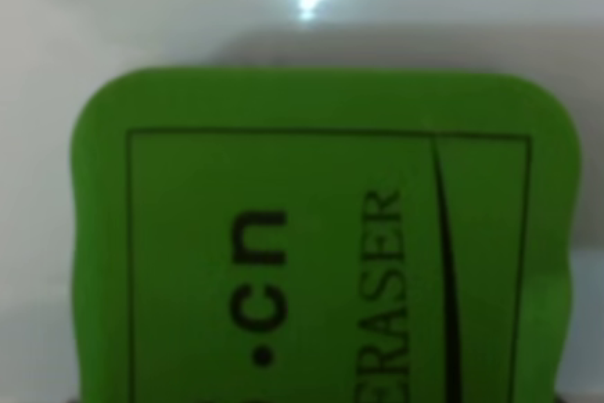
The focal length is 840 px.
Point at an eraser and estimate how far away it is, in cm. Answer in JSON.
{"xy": [323, 327], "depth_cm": 8.6}
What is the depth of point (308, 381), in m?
0.087
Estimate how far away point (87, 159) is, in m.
0.083
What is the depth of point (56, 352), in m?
0.111
